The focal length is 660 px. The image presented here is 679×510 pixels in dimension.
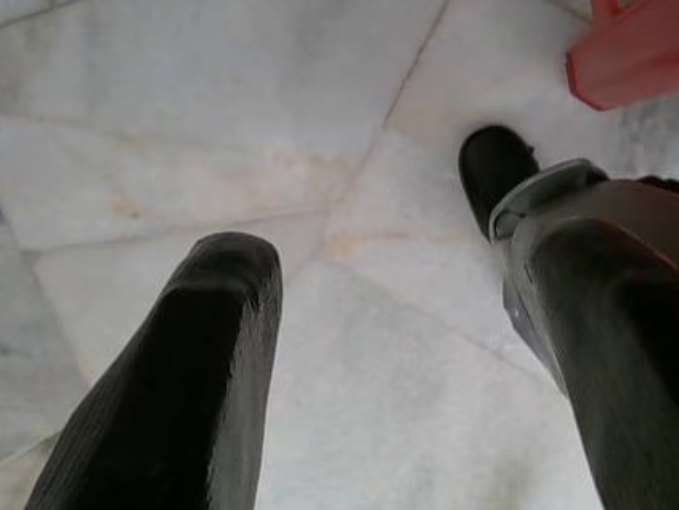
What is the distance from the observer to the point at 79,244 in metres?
0.713

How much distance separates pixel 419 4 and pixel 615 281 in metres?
0.572

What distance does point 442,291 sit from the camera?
2.167 ft

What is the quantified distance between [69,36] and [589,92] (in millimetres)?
505

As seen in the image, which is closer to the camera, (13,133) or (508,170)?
(508,170)

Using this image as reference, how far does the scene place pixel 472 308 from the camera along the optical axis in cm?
65.9

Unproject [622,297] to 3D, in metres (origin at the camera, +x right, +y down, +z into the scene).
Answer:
(0.033, 0.005, 0.075)

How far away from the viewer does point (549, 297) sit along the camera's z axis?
0.317ft

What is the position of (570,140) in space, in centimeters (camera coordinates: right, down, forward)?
(22.0, -10.9, 60.9)

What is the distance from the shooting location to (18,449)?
31.52 inches

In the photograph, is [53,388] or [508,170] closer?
[508,170]

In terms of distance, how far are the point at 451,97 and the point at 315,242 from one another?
0.199 meters

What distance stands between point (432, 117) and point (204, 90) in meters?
0.227

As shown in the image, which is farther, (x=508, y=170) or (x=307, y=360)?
(x=307, y=360)

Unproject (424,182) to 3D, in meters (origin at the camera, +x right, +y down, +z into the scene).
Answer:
(0.084, -0.072, 0.638)

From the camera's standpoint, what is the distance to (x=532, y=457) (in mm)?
686

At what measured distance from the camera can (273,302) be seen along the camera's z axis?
99 mm

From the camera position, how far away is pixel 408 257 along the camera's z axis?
2.160ft

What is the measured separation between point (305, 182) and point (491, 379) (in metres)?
0.277

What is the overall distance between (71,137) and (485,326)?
0.467 meters

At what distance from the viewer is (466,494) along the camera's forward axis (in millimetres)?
710
